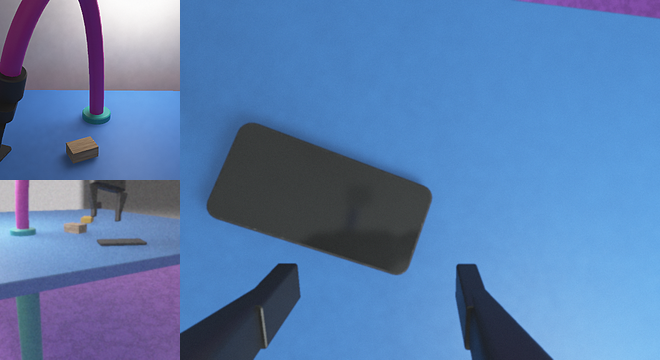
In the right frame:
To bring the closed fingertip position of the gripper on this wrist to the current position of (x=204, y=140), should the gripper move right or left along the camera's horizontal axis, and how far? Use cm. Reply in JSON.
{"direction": "left", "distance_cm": 12.4}

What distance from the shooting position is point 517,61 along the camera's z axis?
0.821ft

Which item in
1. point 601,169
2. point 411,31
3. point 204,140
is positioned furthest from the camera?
point 601,169

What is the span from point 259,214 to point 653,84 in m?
0.35

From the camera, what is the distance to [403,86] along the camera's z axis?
230 millimetres

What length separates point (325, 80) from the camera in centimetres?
21.9

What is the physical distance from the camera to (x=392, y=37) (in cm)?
23.1

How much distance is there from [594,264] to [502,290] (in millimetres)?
86

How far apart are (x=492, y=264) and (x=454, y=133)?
10.8cm

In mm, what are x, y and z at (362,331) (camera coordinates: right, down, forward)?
(-42, 108, 215)

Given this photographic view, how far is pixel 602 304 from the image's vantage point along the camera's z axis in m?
0.25

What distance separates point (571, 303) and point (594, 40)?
229mm

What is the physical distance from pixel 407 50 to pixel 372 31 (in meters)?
0.03

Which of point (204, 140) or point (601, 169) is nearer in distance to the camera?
point (204, 140)

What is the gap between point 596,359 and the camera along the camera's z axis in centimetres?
25.0

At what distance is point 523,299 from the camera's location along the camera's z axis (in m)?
0.24

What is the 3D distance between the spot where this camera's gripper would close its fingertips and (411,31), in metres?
0.19

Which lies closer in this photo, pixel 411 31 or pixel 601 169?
pixel 411 31

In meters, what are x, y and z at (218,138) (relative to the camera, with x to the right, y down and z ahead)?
(-0.137, -0.028, 0.204)

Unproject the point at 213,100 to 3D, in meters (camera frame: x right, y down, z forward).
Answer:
(-0.141, -0.054, 0.204)

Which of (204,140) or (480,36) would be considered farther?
(480,36)

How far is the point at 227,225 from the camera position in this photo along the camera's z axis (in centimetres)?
20.2

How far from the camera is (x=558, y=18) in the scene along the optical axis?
260 millimetres

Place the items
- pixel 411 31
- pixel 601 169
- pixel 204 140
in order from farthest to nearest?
pixel 601 169 → pixel 411 31 → pixel 204 140

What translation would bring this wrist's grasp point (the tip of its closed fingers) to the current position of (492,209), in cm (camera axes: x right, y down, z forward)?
(7.9, -2.7, 8.9)

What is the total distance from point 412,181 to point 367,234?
0.05 m
